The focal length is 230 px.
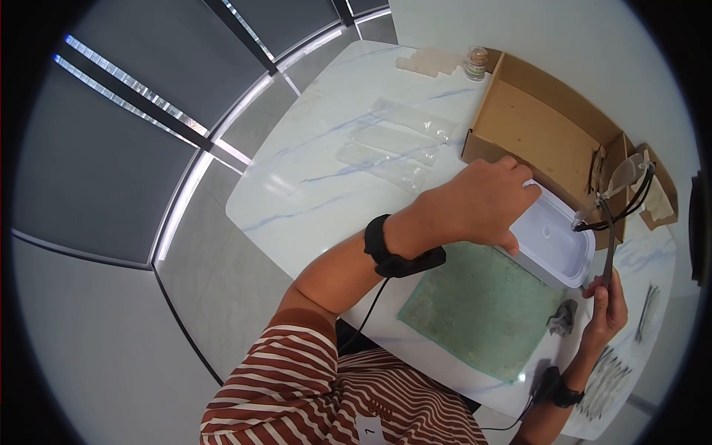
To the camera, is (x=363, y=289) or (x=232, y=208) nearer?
(x=363, y=289)

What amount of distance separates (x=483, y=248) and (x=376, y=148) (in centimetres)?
25.2

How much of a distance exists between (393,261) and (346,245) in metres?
0.077

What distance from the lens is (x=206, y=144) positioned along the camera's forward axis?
1.676 metres

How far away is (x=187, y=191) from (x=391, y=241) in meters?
2.402

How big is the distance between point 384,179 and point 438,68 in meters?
0.300

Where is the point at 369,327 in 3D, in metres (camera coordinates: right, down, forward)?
(0.014, 0.159, 0.340)

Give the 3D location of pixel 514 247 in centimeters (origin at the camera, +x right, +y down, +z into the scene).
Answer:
(18.7, 2.3, 23.0)

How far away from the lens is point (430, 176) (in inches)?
14.06

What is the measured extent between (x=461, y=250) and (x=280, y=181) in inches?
14.32

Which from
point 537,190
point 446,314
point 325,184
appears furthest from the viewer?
point 325,184

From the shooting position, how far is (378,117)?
410 millimetres

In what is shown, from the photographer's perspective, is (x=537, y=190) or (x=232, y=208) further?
(x=232, y=208)

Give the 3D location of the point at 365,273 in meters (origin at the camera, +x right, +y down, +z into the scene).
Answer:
(0.005, 0.057, 0.281)

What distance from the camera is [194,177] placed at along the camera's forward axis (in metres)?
1.787

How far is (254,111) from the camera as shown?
1.609 m

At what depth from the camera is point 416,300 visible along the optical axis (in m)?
0.328

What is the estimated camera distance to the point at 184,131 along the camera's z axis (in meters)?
1.402

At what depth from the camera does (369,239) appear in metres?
0.234

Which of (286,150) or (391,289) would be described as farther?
(286,150)

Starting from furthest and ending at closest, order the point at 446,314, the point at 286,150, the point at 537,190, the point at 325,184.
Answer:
the point at 286,150 > the point at 325,184 > the point at 446,314 > the point at 537,190

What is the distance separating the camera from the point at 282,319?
0.235 meters

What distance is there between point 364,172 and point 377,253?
20.3cm
